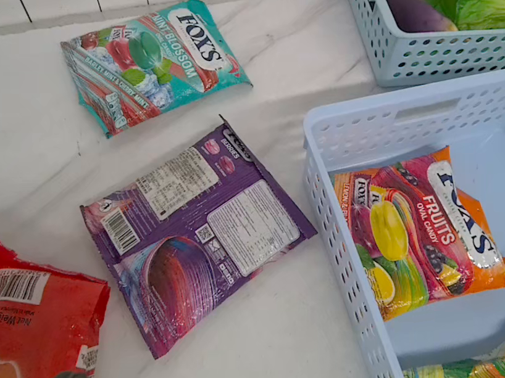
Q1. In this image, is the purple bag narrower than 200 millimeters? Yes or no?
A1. Yes.

